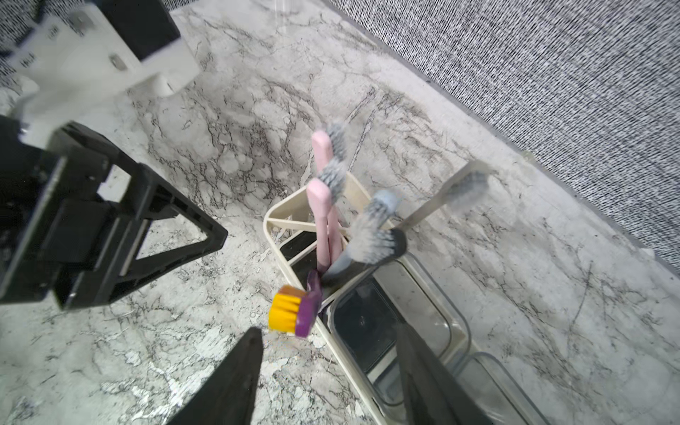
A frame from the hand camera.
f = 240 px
How far in front of the end effector tip, along its axis, is the toothbrush holder at (273, 222), in millimeters? Answer: 87 mm
How far apart sideways are the gripper tips and the toothbrush holder at (273, 222), and in what direction, in millimeters? Answer: left: 44 mm
Find how much the toothbrush holder at (273, 222) is above or below the end effector axis, per the wrist camera. In millimeters, please. Answer: up: 1 mm
